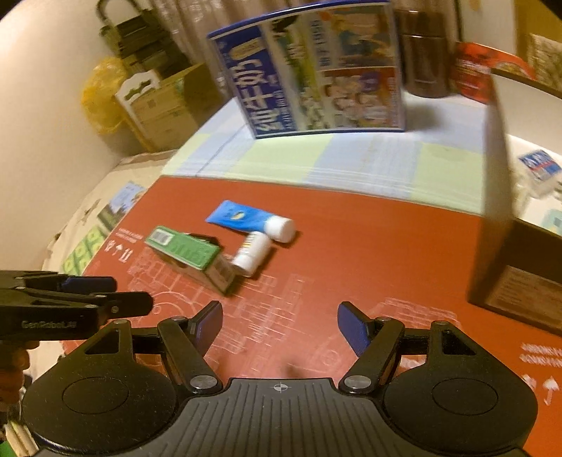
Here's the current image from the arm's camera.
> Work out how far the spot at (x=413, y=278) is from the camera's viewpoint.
around 9.1in
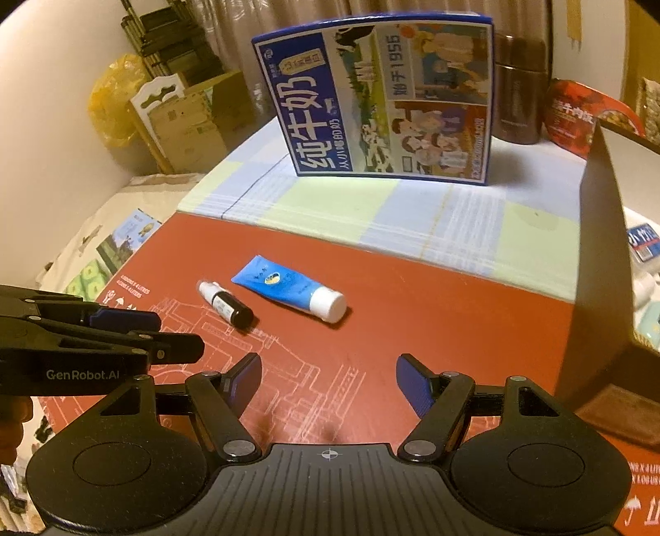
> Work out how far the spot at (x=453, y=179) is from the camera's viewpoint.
around 14.5in
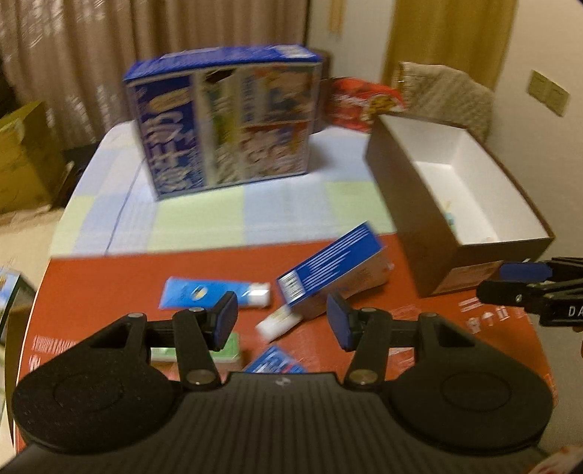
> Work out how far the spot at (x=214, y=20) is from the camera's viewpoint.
around 40.2in
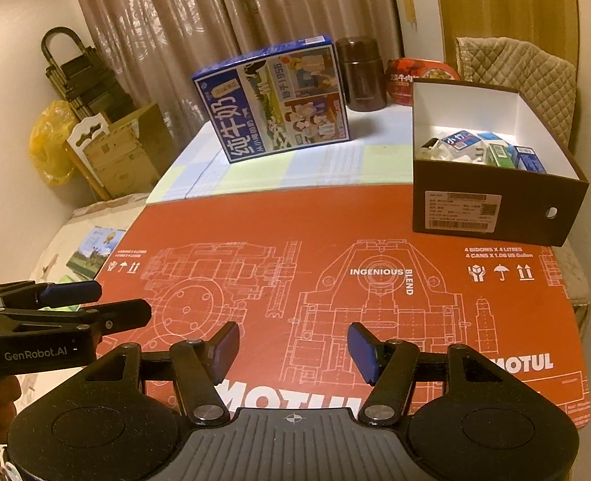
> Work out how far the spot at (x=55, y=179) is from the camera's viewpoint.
around 48.4in
